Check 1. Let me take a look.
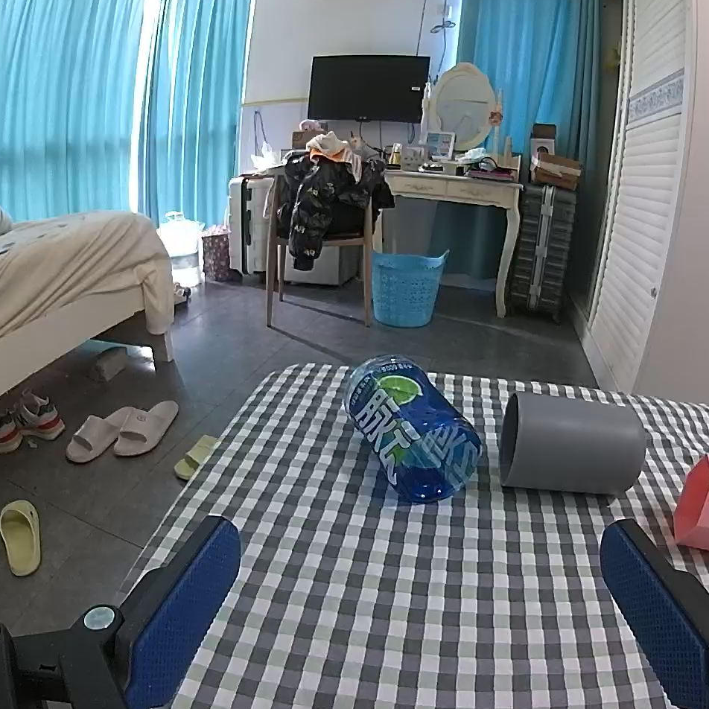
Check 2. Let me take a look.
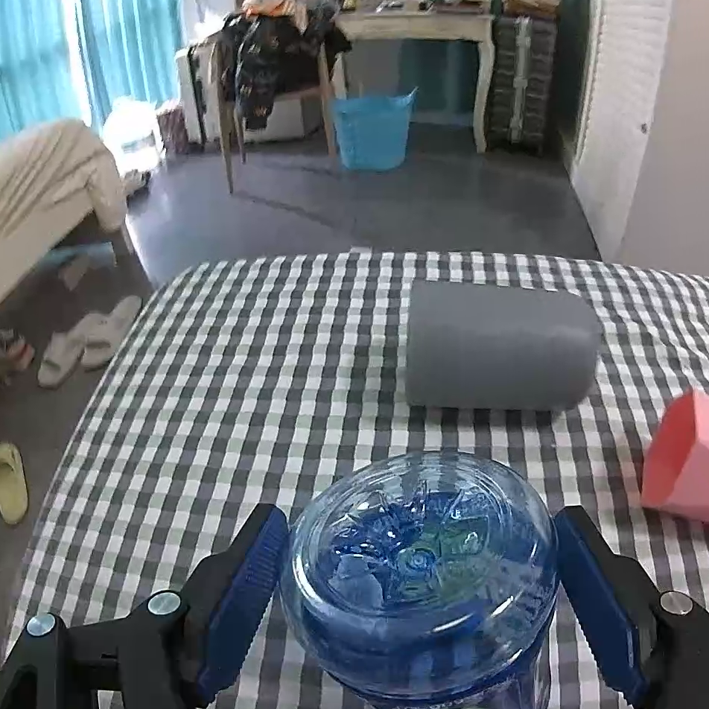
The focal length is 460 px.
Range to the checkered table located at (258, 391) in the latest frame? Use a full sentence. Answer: The camera sees the checkered table located at (258, 391) in the latest frame at a depth of 278 millimeters.
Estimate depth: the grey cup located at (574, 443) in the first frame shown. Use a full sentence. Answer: From where the picture was taken, the grey cup located at (574, 443) in the first frame shown is about 316 millimeters away.
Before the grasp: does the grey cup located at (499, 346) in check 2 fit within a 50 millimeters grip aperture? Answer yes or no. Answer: no
